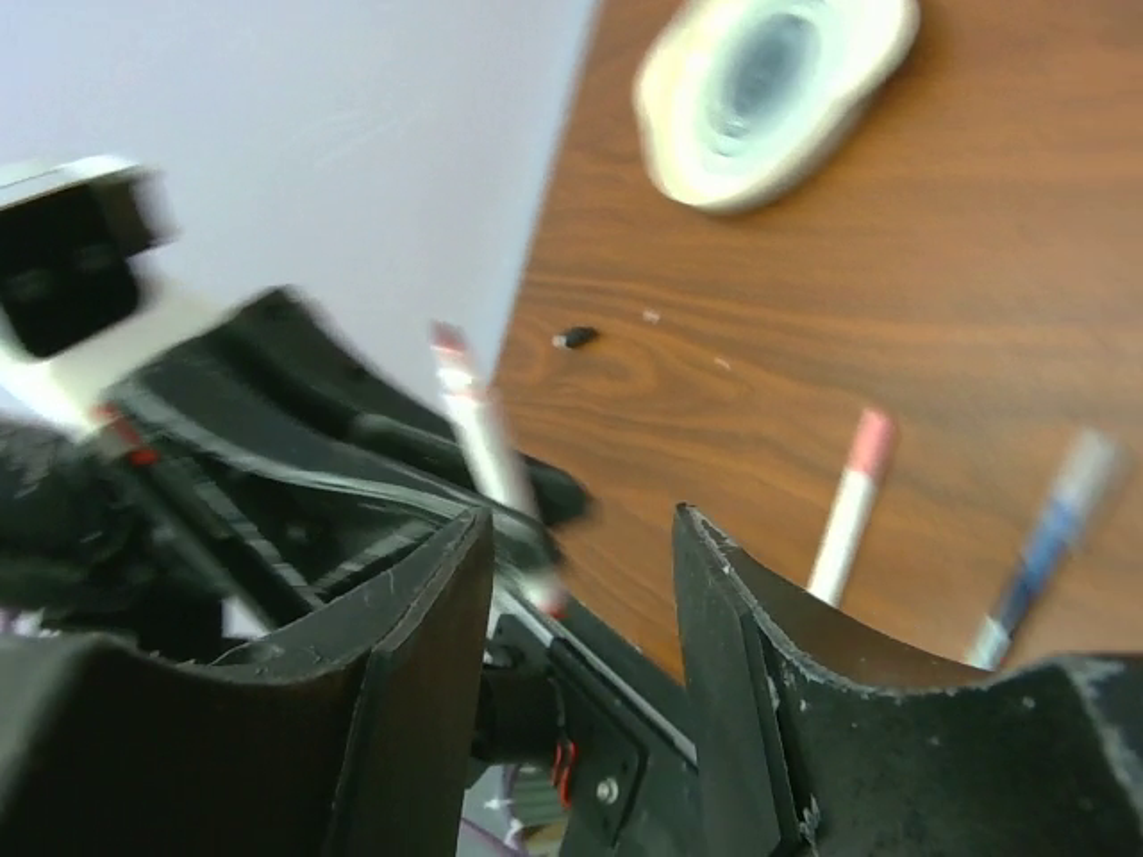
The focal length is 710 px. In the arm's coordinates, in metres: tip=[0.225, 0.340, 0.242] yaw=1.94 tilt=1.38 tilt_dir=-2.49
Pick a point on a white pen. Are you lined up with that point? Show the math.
White pen: pixel (497, 472)
Spot straight below the gripper: (1059, 600)
Error right in the picture ≈ -0.023 m
Error up in the picture ≈ 0.016 m
Picture right, in the arm's axes = (cos(yaw), sin(yaw)) = (cos(1.94), sin(1.94)) = (-0.361, 0.933)
Picture up, in the arm's axes = (-sin(yaw), cos(yaw)) = (-0.933, -0.361)
Move = error right × picture right + error up × picture up = -0.023 × (-0.361, 0.933) + 0.016 × (-0.933, -0.361) = (-0.007, -0.027) m
Goal = tip + move = (0.225, 0.340) + (-0.007, -0.027) = (0.218, 0.313) m
Distance to move = √((-0.007)² + (-0.027)²) = 0.028 m
Lined up (within 0.02 m)? 0.028 ≥ 0.02, so no
